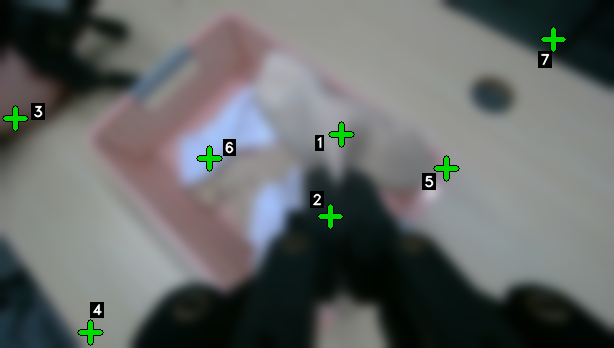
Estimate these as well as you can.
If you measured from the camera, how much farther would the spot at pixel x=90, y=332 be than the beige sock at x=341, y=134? Approximately 8.5 in.
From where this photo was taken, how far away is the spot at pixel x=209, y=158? Approximately 14.2 in.
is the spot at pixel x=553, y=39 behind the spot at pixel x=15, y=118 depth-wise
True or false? True.
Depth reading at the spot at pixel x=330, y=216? Approximately 3.1 in.
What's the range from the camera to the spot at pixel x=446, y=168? Approximately 10.5 in.
